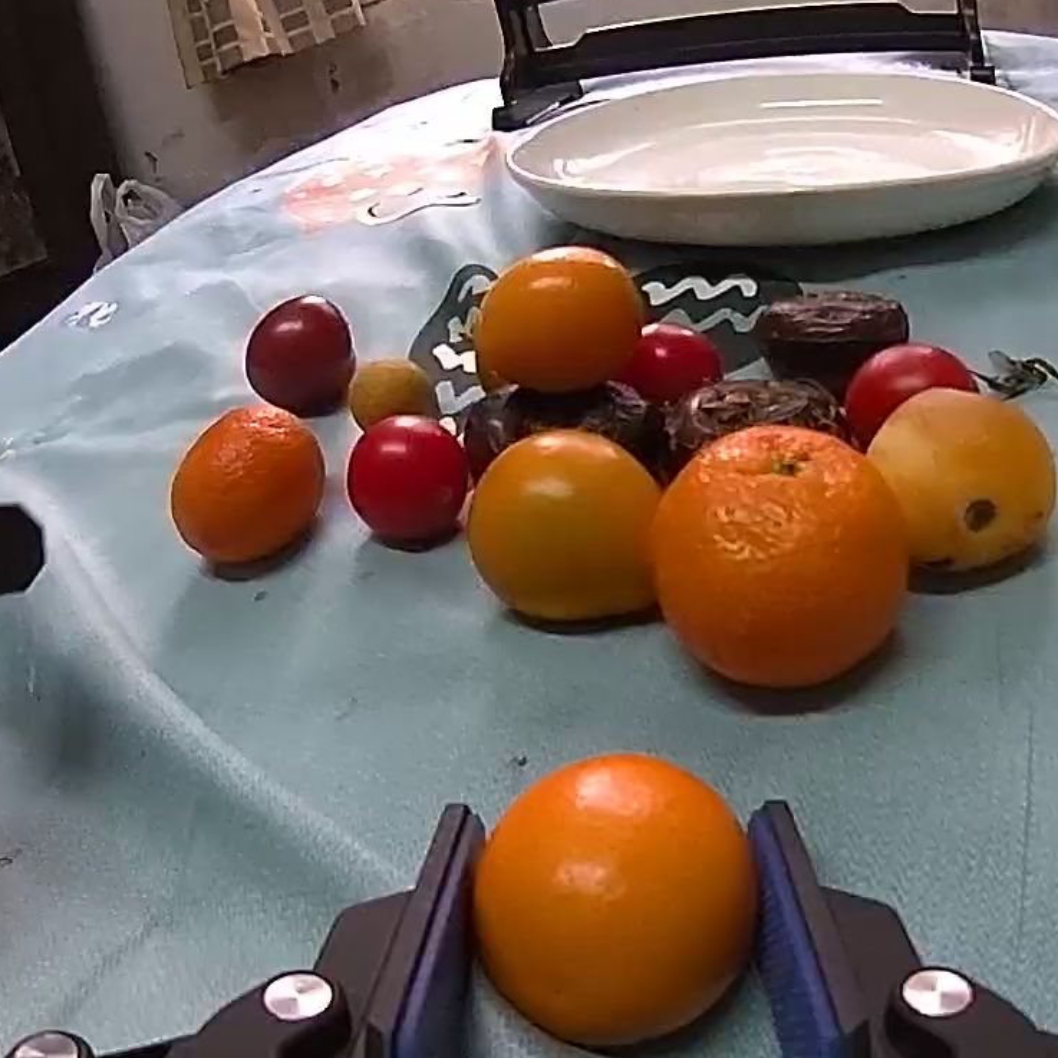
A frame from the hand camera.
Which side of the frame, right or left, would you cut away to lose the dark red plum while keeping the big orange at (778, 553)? left
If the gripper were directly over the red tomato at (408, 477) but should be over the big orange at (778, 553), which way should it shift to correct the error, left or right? right
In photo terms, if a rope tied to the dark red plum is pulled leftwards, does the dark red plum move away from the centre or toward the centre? away from the centre
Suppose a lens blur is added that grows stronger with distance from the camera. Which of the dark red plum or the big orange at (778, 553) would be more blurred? the dark red plum
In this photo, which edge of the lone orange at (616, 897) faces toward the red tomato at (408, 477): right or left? left
